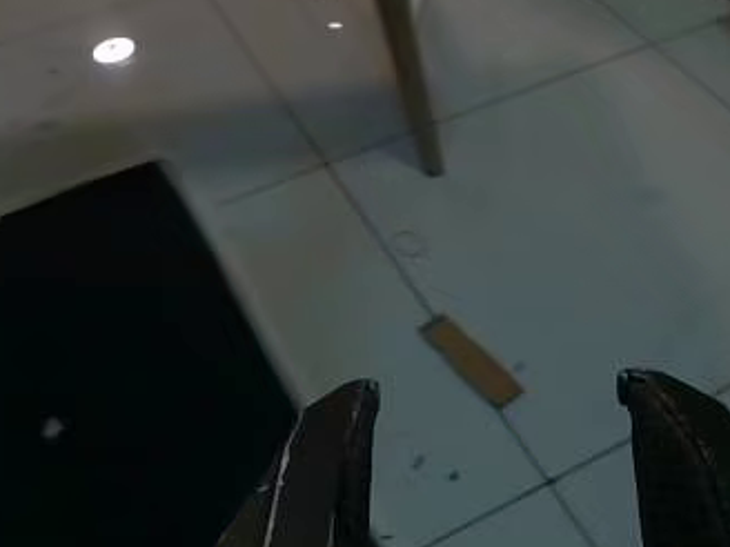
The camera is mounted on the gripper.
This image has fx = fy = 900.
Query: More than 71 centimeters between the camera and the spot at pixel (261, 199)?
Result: Yes
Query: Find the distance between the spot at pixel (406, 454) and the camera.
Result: 93 centimeters
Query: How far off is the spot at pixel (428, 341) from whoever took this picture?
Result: 102 centimeters
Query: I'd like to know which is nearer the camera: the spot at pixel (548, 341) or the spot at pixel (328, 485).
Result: The spot at pixel (328, 485)
